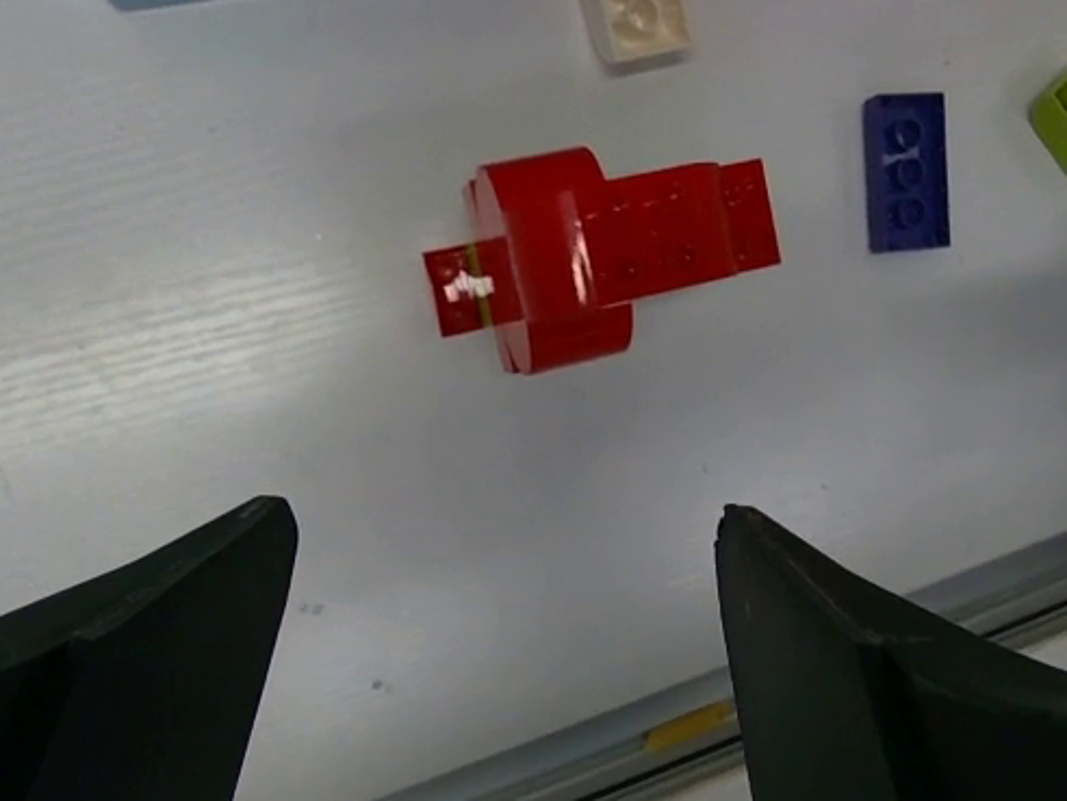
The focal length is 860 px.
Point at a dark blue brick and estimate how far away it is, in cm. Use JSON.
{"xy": [907, 144], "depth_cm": 35.3}
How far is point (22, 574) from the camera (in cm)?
30.3
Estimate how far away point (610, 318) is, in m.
0.245
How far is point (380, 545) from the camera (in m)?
0.329
